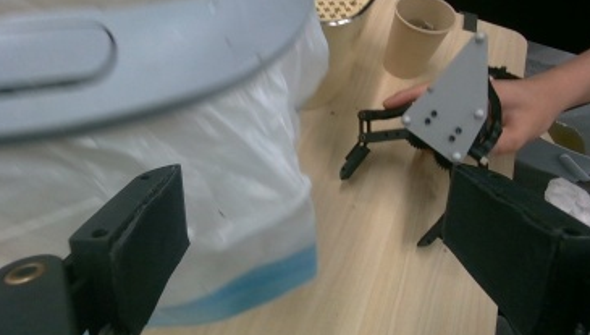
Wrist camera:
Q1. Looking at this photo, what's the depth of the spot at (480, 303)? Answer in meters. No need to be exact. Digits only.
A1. 0.32

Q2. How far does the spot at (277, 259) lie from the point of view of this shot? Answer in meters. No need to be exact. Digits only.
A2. 0.12

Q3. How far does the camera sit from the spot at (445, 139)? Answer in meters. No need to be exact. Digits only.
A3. 0.27

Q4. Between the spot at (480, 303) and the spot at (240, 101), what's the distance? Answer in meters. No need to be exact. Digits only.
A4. 0.31

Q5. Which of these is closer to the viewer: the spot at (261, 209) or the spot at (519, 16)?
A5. spot at (261, 209)

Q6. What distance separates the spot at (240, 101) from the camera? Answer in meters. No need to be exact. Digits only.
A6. 0.11

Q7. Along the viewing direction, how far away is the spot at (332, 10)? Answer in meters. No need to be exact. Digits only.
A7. 0.36

